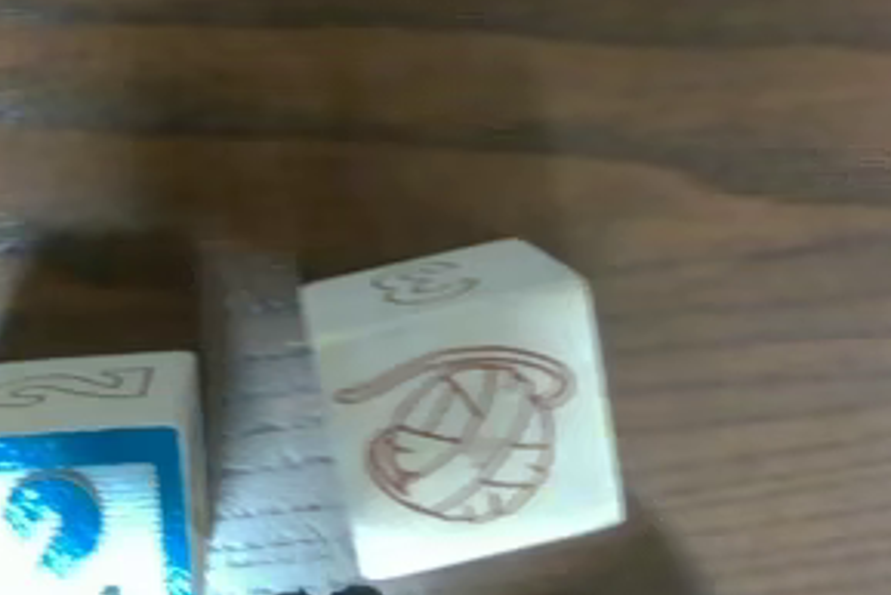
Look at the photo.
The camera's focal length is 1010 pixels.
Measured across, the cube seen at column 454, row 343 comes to 3.0 cm.
